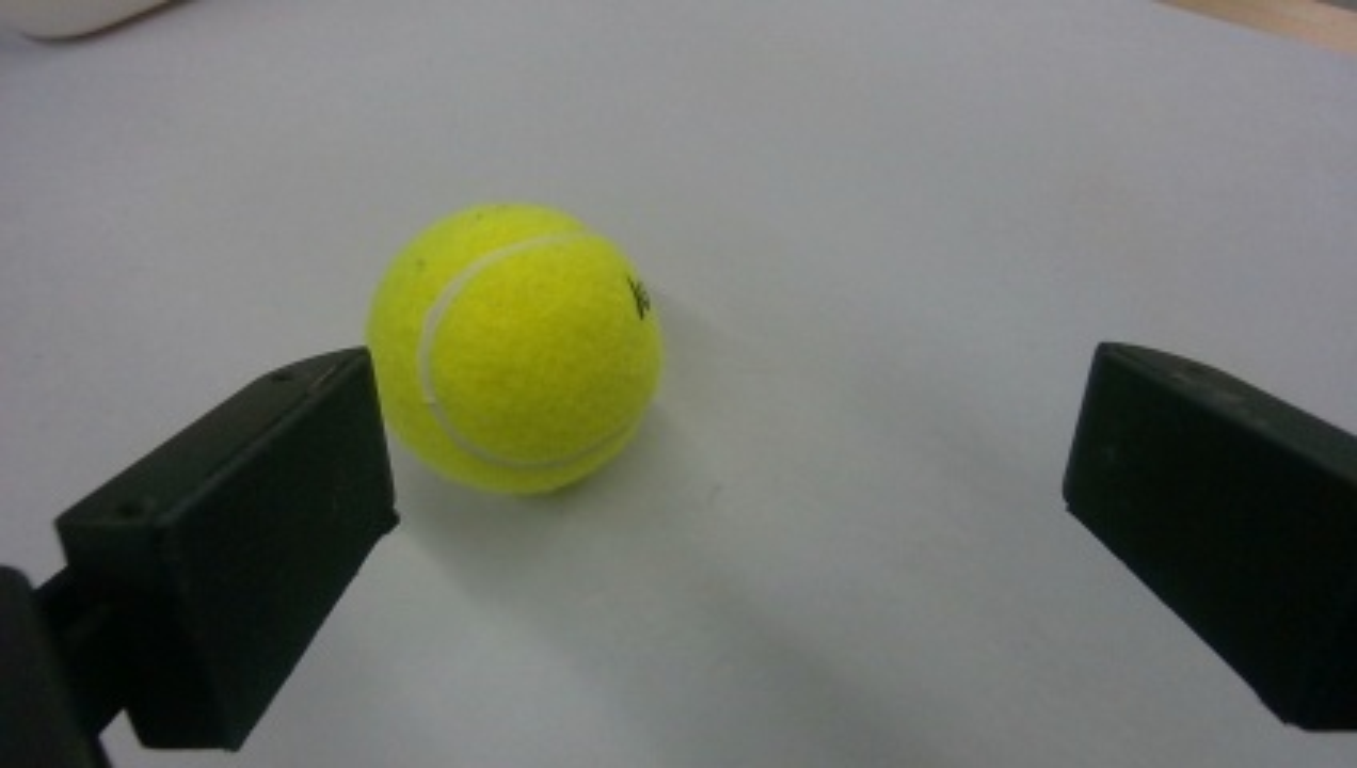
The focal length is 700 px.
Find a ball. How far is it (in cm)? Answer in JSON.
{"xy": [516, 344], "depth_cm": 13.5}
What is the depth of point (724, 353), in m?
0.21
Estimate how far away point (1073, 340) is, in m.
0.21
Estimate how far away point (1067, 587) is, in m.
0.16
